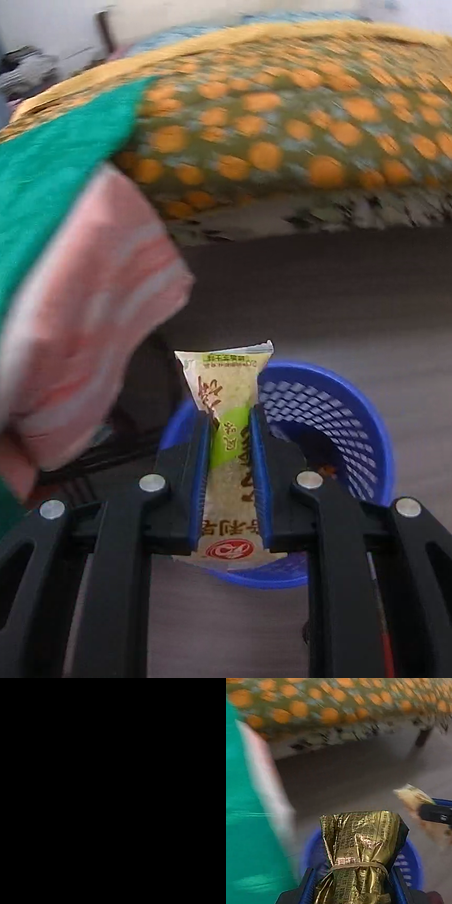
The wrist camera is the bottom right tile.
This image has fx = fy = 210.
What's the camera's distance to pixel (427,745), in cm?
126.7 centimetres

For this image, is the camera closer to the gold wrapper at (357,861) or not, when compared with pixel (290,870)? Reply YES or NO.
YES

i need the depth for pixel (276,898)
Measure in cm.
13.0 centimetres

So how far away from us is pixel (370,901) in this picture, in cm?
8.6 centimetres

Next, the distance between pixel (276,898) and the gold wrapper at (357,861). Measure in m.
0.071 metres

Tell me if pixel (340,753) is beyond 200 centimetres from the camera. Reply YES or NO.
NO

